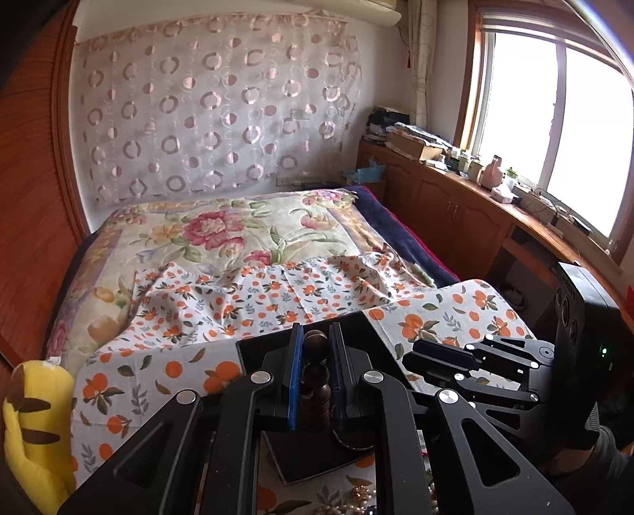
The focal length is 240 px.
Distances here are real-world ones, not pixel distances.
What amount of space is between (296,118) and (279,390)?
2.02m

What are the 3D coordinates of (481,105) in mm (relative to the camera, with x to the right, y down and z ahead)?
(1291, -1287, 1240)

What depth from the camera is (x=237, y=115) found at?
58.41 inches

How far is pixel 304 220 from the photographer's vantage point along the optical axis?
3.493ft

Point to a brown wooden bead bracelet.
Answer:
[316,382]

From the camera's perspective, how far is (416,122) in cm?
163.6

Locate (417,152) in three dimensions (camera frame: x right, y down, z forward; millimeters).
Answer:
(706, -821, 1458)

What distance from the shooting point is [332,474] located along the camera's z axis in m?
0.16

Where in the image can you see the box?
(309,455)

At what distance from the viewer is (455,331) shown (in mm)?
300

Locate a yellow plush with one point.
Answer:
(35,427)

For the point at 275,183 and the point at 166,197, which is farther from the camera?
the point at 275,183

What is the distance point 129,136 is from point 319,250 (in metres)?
1.69

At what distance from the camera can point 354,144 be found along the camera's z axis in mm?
1975

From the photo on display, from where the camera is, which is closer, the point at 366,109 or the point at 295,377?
the point at 295,377

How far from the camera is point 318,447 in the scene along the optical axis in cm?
17.0

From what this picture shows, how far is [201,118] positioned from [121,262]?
51.23 inches

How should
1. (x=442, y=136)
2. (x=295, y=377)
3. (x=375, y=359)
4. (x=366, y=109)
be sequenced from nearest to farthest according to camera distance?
(x=295, y=377)
(x=375, y=359)
(x=442, y=136)
(x=366, y=109)

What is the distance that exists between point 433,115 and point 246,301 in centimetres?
205.3

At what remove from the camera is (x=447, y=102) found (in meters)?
1.41
